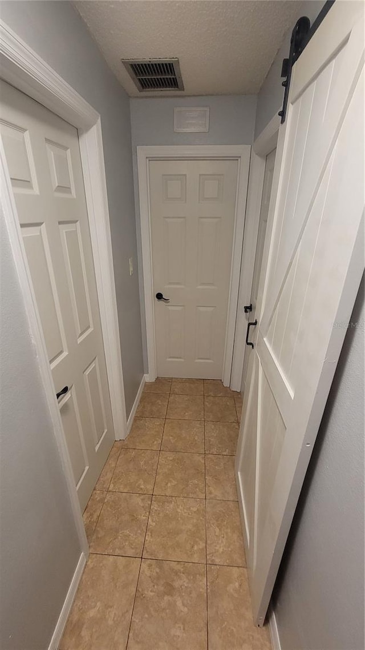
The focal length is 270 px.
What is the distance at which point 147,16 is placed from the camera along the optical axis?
111 cm

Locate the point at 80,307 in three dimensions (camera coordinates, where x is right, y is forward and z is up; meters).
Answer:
(-0.53, 1.41, 0.09)

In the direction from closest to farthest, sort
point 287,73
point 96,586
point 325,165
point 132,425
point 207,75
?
point 325,165 → point 287,73 → point 96,586 → point 207,75 → point 132,425

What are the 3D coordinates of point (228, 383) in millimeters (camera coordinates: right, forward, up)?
(451, 2646, -567)

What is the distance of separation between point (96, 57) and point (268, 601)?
2.47 meters

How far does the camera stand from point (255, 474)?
1.26 m

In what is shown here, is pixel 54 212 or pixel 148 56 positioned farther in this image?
pixel 148 56

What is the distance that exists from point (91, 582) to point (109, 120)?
2.34 m

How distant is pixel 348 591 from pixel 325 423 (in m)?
0.36

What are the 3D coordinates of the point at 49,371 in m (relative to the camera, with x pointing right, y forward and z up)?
(-0.47, 0.97, -0.16)

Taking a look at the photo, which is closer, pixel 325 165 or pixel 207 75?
pixel 325 165

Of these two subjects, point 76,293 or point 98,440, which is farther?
point 98,440

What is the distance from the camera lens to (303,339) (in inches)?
30.5

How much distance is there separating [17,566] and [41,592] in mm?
251

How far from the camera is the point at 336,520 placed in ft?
2.23

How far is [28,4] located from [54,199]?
1.81 feet

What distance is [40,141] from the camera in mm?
1039

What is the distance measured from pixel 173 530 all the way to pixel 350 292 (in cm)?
154

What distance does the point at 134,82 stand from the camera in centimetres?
165

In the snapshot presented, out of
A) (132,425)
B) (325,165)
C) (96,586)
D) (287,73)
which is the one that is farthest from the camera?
(132,425)

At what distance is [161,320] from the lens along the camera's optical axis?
254 cm

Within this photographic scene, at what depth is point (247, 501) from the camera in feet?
4.57

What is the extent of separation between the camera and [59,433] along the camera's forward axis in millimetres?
1041
